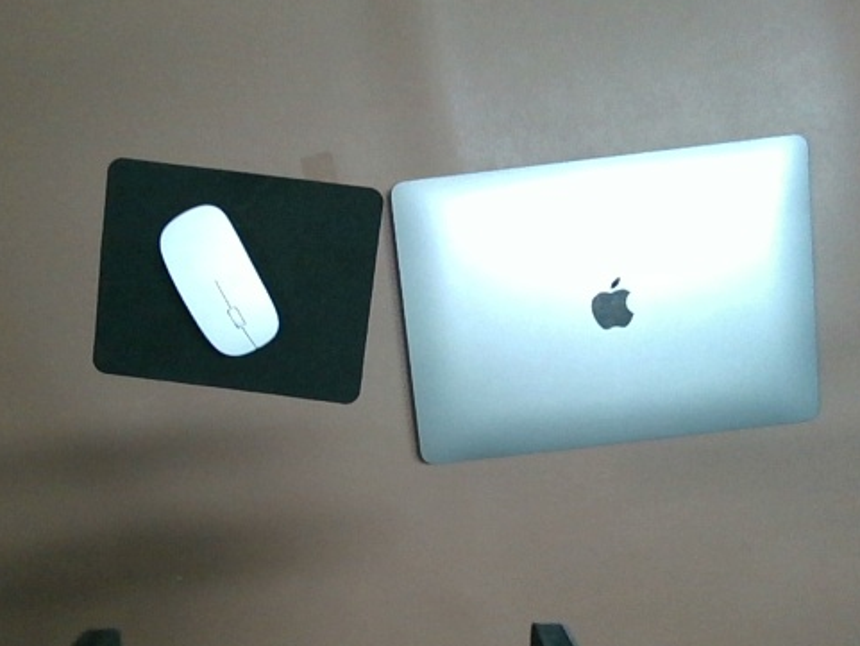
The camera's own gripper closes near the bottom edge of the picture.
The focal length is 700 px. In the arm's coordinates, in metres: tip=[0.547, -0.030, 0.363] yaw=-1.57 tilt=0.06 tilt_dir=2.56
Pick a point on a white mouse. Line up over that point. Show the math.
White mouse: pixel (211, 269)
Where the gripper would land: (376, 394)
Gap right in the image ≈ -0.116 m
Gap up in the image ≈ 0.096 m
Image right, in the arm's axes = (cos(yaw), sin(yaw)) = (cos(-1.57), sin(-1.57)) = (0.001, -1.000)
Image up, in the arm's axes = (-sin(yaw), cos(yaw)) = (1.000, 0.001)
Move = gap right × image right + gap up × image up = -0.116 × (0.001, -1.000) + 0.096 × (1.000, 0.001) = (0.096, 0.116) m
Goal = tip + move = (0.547, -0.030) + (0.096, 0.116) = (0.643, 0.086) m
Length of the move = √(0.096² + 0.116²) = 0.151 m
Lined up before the move (within 0.02 m)? 0.151 ≥ 0.02, so no
